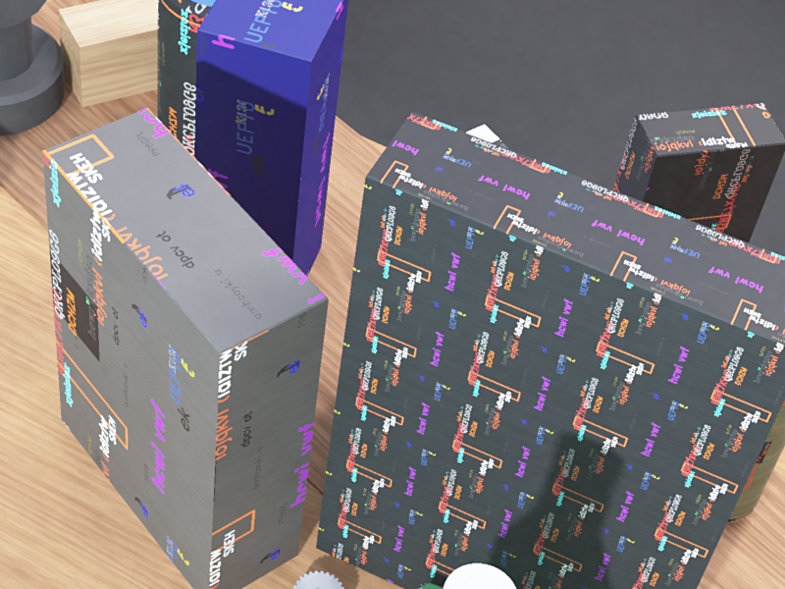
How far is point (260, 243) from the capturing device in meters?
0.774

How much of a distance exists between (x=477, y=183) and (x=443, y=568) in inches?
10.31

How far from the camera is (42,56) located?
112.3cm

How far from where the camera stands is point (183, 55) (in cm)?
105.1

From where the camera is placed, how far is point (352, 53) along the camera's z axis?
2484mm

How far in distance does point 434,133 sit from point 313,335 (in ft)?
0.380

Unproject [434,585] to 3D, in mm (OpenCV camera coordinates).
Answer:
(22, 157, 872)

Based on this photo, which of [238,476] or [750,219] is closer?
[238,476]

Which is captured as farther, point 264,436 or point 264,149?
point 264,149

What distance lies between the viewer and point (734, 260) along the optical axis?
0.692m

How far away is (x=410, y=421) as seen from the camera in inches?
31.67

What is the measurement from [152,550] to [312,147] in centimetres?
24.8

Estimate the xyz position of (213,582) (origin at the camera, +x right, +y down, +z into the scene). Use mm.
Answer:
(-96, 155, 872)

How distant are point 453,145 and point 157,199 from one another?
157mm

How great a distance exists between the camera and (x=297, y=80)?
0.885 metres

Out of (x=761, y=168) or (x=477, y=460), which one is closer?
(x=477, y=460)

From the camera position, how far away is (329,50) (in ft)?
2.994
